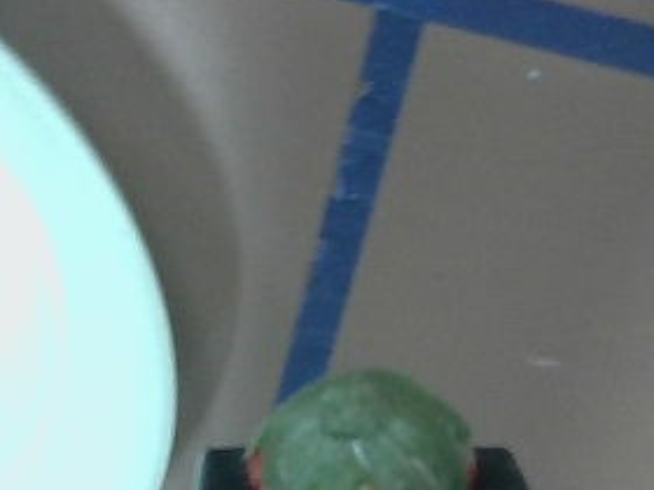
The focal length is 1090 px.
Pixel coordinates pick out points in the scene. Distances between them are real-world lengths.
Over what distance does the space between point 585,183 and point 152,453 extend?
0.108m

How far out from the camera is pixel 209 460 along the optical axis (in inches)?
5.87

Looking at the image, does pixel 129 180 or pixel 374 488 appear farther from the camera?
pixel 129 180

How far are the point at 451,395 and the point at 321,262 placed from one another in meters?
0.044

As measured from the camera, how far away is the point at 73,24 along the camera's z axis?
21.5 cm

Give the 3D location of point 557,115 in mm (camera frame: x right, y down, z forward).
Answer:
(45, -25, 217)

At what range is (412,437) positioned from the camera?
13.6 centimetres

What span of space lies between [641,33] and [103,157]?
0.110 m

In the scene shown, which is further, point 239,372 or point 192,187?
point 239,372

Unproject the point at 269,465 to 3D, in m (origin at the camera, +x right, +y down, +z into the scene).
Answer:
(-0.007, 0.028, 0.140)

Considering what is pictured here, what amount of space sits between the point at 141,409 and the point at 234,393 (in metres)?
0.026

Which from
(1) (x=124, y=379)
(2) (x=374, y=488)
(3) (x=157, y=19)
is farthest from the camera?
(1) (x=124, y=379)

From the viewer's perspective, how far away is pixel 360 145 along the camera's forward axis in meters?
0.223

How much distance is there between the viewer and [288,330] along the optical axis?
24.4 centimetres

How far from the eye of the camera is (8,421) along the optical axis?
9.94 inches

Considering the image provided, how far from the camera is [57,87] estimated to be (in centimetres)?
22.1

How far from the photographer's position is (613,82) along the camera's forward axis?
0.699 ft

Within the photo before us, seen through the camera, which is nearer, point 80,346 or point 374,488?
point 374,488

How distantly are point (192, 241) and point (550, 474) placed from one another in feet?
0.326

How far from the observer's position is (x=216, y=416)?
0.840 ft

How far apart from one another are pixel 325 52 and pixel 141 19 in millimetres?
37

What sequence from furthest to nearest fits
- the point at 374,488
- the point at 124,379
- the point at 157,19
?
the point at 124,379 → the point at 157,19 → the point at 374,488

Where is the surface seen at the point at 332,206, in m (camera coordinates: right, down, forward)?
(0.001, -0.008, 0.229)
